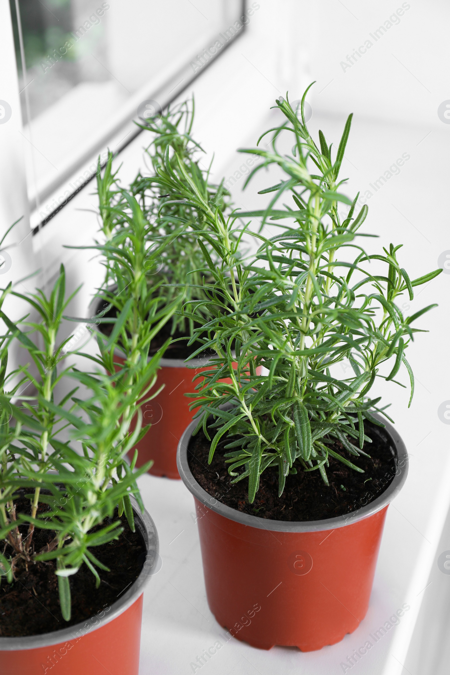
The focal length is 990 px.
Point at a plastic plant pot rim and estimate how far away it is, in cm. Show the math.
Position in the image: (296, 524)
Endpoints: (191, 492), (399, 490)
Apparent span = sqrt((399 - 191)^2 + (492 - 490)^2) = 208 px
Real span: about 11.9 cm
Distance from the camera = focal length * real span / apparent span = 990 * 11.9 / 208 = 56.6 cm
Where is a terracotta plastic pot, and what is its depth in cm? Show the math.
Position in the image: (291, 564)
Endpoints: (206, 574), (376, 554)
Apparent span = sqrt((376 - 206)^2 + (574 - 554)^2) = 171 px
Real span: about 10.2 cm
Distance from the camera = focal length * real span / apparent span = 990 * 10.2 / 171 = 59.1 cm
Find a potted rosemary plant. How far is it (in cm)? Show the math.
Position in the image: (297, 405)
Endpoints: (285, 645), (301, 102)
Apparent span = sqrt((301 - 285)^2 + (645 - 102)^2) = 543 px
Real span: about 31.7 cm
Distance from the camera = focal length * real span / apparent span = 990 * 31.7 / 543 = 57.8 cm
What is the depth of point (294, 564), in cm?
57.2
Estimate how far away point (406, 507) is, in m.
0.738
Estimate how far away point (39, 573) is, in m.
0.537
